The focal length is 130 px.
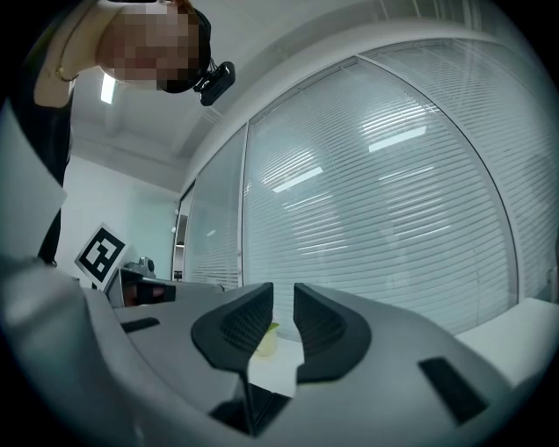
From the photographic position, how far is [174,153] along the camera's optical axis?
201.8 centimetres

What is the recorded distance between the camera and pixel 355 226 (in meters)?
0.40

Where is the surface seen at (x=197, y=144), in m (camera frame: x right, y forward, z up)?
(-1.531, 2.025, 1.452)

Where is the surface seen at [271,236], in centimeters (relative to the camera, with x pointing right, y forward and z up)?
(-3.7, 59.4, -5.9)

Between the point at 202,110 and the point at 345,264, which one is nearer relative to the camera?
the point at 345,264

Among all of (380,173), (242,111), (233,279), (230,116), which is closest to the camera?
(380,173)

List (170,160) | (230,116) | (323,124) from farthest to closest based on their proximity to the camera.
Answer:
(170,160) → (230,116) → (323,124)

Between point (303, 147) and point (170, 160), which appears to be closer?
point (303, 147)

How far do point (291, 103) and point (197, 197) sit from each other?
49.53 inches

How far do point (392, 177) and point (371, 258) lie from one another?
10.70 inches

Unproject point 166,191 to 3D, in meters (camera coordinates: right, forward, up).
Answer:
(-1.849, 1.778, 0.502)

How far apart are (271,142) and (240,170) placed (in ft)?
0.93

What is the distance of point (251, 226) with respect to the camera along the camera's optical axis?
2.233 feet

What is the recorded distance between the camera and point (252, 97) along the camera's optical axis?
118.0 centimetres

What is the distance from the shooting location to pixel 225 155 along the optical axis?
110.8 cm

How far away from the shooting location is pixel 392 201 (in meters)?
0.34

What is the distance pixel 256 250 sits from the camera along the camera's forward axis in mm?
629

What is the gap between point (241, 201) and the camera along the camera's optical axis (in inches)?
30.11

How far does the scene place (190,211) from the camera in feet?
4.41

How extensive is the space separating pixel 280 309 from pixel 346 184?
1.783 ft

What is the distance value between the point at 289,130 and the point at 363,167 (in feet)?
1.68

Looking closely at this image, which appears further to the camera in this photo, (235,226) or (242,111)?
(242,111)

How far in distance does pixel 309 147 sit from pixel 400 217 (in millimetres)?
484
